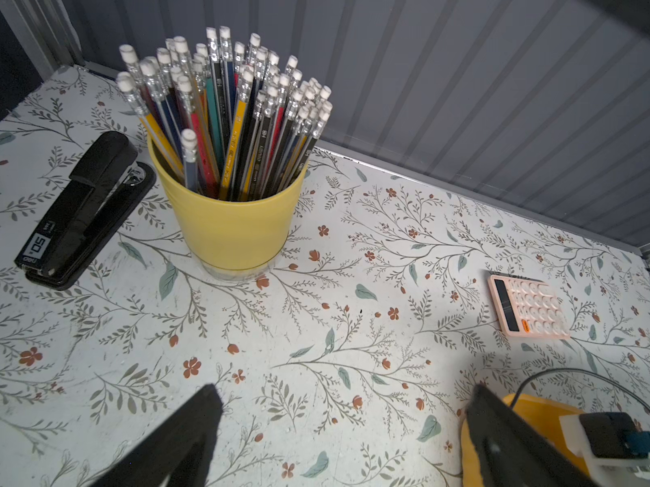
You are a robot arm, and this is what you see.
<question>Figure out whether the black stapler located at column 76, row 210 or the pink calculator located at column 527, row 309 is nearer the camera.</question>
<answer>The black stapler is closer to the camera.</answer>
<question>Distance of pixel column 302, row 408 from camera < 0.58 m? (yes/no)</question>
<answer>Yes.</answer>
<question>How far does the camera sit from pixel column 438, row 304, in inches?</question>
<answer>Its depth is about 14.8 in.</answer>
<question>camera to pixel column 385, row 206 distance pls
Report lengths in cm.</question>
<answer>It's 43.0 cm away.</answer>
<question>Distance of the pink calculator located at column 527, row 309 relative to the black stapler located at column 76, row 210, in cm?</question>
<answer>It's about 55.9 cm.</answer>
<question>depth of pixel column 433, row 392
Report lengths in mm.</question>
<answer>That's 317 mm.</answer>
